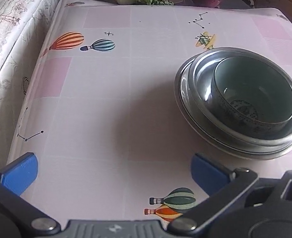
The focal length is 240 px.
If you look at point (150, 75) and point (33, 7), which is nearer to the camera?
point (150, 75)

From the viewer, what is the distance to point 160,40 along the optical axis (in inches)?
17.39

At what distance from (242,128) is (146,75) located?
18.3 centimetres

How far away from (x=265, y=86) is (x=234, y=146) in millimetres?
114

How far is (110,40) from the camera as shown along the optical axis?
0.438m

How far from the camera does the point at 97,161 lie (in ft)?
0.913

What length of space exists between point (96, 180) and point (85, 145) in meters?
0.051

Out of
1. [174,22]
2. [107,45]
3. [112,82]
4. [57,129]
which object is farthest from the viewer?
[174,22]

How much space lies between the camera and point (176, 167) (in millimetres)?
280

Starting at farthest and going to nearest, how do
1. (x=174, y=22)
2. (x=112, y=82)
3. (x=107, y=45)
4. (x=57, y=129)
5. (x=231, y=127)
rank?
(x=174, y=22) > (x=107, y=45) > (x=112, y=82) > (x=57, y=129) > (x=231, y=127)

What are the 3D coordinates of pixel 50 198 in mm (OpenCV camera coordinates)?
(-104, 92, 244)

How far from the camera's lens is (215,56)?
0.320m

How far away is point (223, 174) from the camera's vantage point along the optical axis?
4.28 inches

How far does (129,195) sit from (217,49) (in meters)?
0.232

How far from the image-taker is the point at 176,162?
28.4 cm

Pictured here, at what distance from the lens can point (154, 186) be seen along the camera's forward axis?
26.4 cm

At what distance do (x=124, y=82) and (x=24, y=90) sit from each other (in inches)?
12.29

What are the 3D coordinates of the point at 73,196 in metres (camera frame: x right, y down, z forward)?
(-0.079, 0.088, 0.248)

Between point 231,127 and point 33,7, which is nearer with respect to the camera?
point 231,127

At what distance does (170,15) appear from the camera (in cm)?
50.7

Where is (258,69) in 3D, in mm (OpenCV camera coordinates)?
(161, -66, 306)

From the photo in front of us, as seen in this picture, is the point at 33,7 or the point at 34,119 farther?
the point at 33,7

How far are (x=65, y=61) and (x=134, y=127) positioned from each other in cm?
18.5
